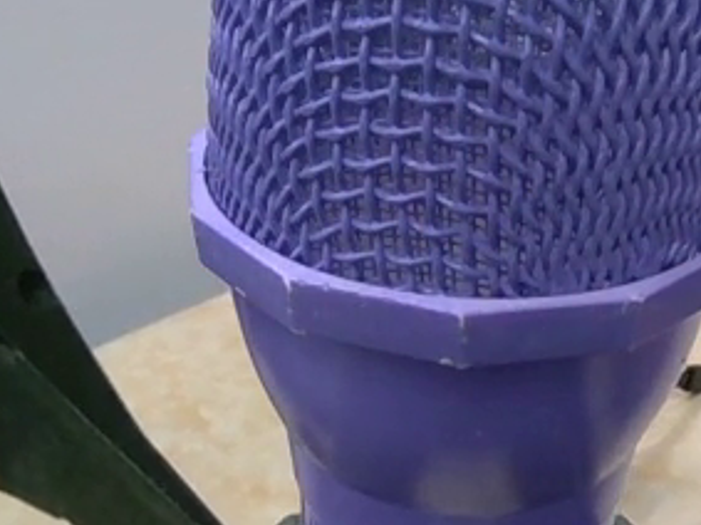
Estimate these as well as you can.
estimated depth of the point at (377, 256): 3.1 in
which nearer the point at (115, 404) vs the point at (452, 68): the point at (452, 68)
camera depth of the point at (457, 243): 3.1 in
